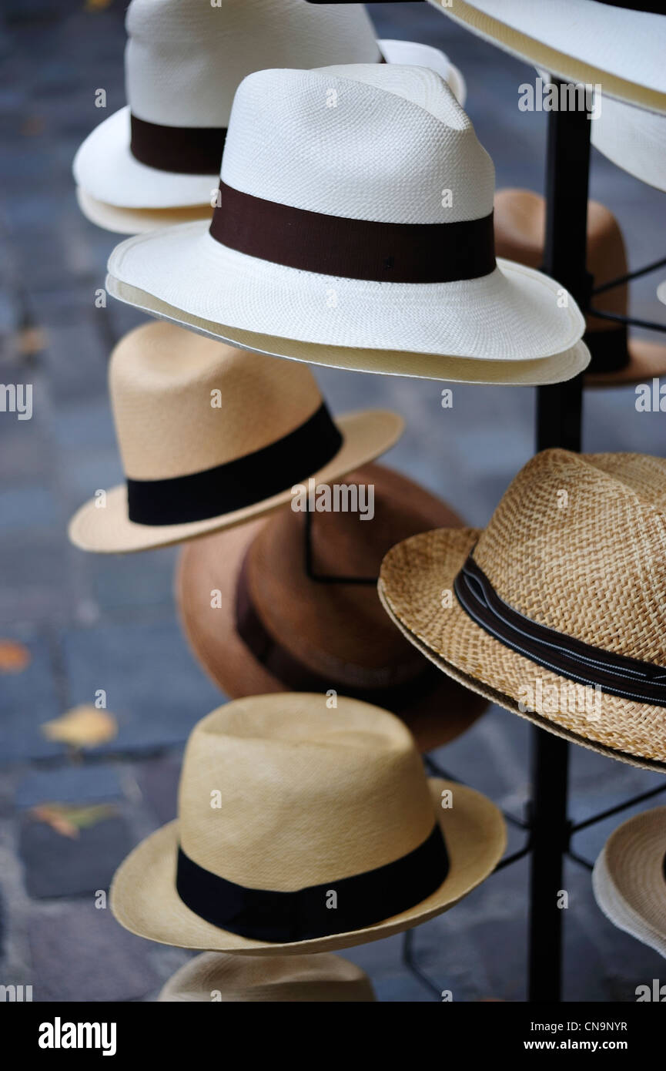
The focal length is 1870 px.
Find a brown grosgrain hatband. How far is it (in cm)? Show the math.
Location: (353, 242)
Endpoints: (212, 223), (493, 260)
Apparent size = sqrt((493 - 212)^2 + (260 - 223)^2) = 283 px
Real size ≈ 18.5 cm
Depth = focal length * real size / apparent size = 1870 * 18.5 / 283 = 122.2 cm
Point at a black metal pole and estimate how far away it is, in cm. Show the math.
Location: (567, 437)
Endpoints: (547, 996), (560, 96)
Apparent size = sqrt((560 - 547)^2 + (996 - 96)^2) = 900 px
Real size ≈ 72.2 cm
Depth = focal length * real size / apparent size = 1870 * 72.2 / 900 = 150.0 cm
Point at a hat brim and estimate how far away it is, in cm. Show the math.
Location: (367, 356)
Endpoints: (106, 287), (573, 377)
Apparent size = sqrt((573 - 106)^2 + (377 - 287)^2) = 476 px
Real size ≈ 31.6 cm
Depth = focal length * real size / apparent size = 1870 * 31.6 / 476 = 124.1 cm
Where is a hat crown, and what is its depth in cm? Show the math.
Location: (359, 145)
Endpoints: (230, 123), (492, 166)
Apparent size = sqrt((492 - 230)^2 + (166 - 123)^2) = 266 px
Real size ≈ 17.3 cm
Depth = focal length * real size / apparent size = 1870 * 17.3 / 266 = 121.6 cm
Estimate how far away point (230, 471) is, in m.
1.52
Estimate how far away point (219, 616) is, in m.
1.70
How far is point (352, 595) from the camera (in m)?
1.65
